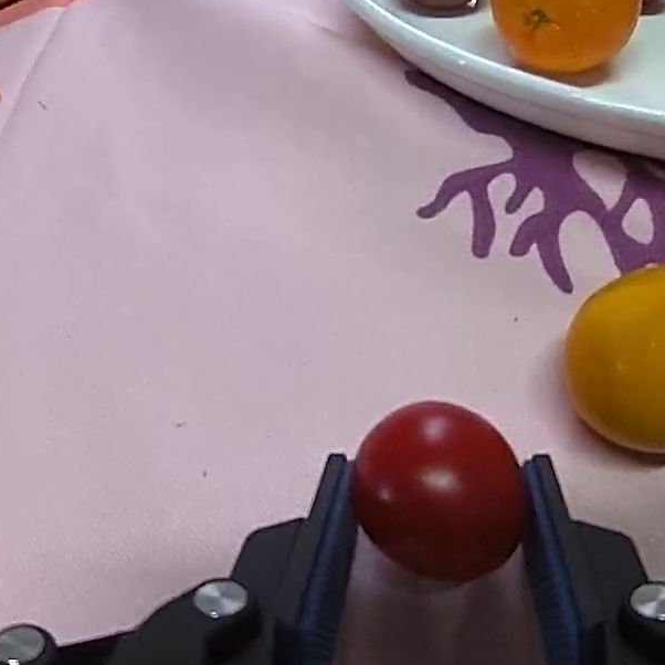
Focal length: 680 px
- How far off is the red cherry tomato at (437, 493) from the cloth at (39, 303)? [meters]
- 0.124 m.
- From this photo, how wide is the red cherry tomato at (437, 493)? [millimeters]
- 28 mm.
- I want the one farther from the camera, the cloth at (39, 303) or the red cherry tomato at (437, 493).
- The cloth.
